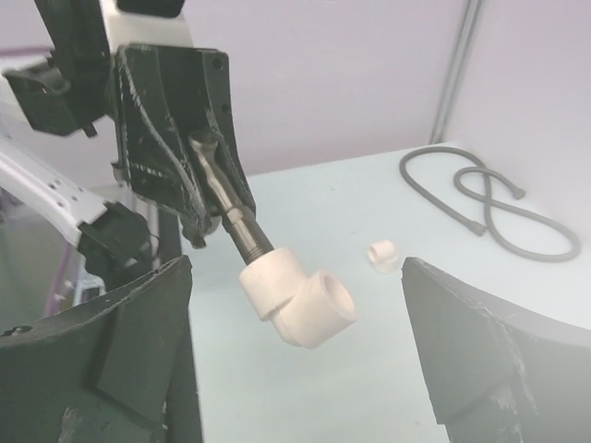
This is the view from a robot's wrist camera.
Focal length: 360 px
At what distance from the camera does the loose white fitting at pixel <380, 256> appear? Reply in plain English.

Looks like 57 centimeters.

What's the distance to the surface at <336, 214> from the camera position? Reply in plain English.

Looks like 71 centimeters.

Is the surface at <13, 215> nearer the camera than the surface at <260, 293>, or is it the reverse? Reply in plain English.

The surface at <260, 293> is nearer the lens.

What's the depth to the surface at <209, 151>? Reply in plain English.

24 centimeters from the camera.

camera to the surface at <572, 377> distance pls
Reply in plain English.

It's 6 centimeters away.

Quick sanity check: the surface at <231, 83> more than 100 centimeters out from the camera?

no

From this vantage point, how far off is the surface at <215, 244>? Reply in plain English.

Somewhere near 65 centimeters.

